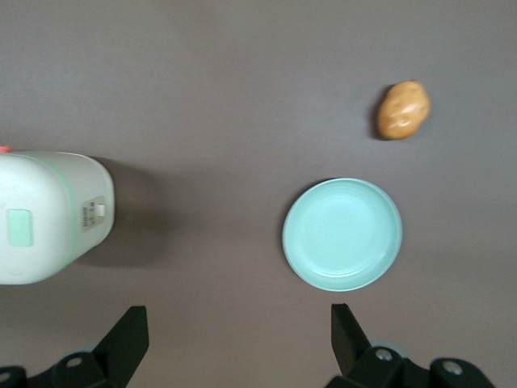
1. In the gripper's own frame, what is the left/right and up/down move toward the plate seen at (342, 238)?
Go 14.7 centimetres right and 7.2 centimetres down.
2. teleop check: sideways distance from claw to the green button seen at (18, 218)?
My estimate is 27.2 centimetres left.
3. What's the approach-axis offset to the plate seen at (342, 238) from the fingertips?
38.2 centimetres from the fingertips.
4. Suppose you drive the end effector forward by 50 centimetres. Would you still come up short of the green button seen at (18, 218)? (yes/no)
no
